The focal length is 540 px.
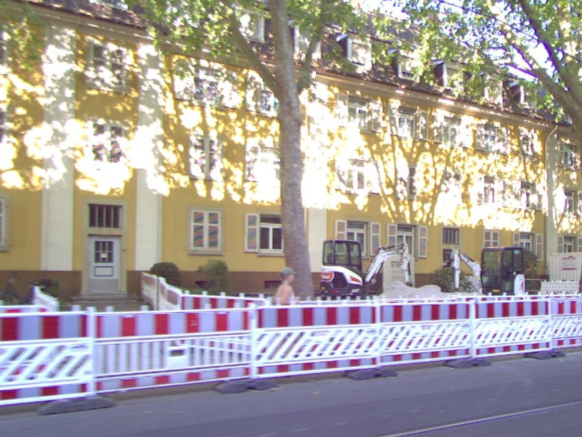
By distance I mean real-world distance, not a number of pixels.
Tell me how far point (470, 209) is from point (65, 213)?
20.4 metres

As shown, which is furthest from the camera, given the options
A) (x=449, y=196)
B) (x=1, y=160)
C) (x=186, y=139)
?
(x=449, y=196)

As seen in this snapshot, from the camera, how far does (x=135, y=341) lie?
666cm

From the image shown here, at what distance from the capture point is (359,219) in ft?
85.8

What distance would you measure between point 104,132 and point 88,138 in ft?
1.98

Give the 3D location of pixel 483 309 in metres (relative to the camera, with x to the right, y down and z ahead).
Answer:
(3.43, 1.54, 9.33)

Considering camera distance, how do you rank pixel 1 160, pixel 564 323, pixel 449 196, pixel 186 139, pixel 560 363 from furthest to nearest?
1. pixel 449 196
2. pixel 186 139
3. pixel 1 160
4. pixel 564 323
5. pixel 560 363

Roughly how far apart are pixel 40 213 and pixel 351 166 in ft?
44.7

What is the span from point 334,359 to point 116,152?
15.7m

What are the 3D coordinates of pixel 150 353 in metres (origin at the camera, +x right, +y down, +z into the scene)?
(-1.74, 1.61, 6.71)

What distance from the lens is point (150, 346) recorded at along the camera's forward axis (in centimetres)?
669

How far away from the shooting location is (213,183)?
2288 centimetres

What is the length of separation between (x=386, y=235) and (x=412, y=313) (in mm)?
18278

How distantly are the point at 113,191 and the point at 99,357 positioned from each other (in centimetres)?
1530

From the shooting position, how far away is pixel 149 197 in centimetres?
2144

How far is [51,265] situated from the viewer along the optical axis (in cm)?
1969

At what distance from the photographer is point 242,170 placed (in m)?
23.5

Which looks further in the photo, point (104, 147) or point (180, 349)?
point (104, 147)

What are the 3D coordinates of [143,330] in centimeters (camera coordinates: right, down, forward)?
(-183, 133, 673)

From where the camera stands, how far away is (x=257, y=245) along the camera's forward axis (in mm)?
23590

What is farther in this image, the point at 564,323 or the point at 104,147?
the point at 104,147

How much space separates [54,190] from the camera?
65.4ft

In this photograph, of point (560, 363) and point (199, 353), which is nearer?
point (199, 353)
